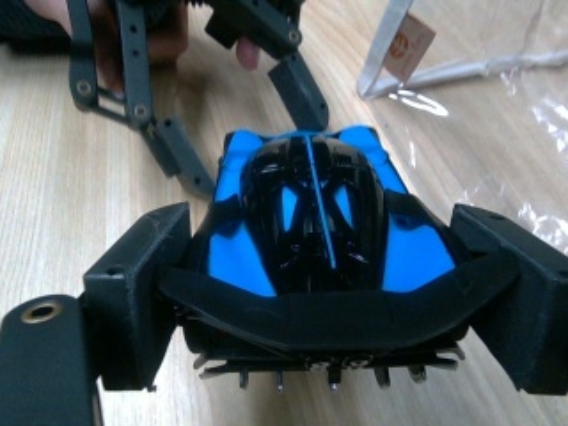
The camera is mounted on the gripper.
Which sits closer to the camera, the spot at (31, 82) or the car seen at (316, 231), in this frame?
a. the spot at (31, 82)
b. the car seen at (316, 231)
b. the car seen at (316, 231)
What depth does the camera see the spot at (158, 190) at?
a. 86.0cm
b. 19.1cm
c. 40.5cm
b. 19.1cm
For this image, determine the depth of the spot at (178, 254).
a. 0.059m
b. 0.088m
b. 0.088m
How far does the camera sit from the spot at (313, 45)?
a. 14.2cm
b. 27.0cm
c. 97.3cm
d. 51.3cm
b. 27.0cm
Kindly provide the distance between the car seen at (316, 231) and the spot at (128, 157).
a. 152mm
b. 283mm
a. 152mm
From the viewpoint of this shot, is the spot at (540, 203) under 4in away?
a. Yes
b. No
b. No
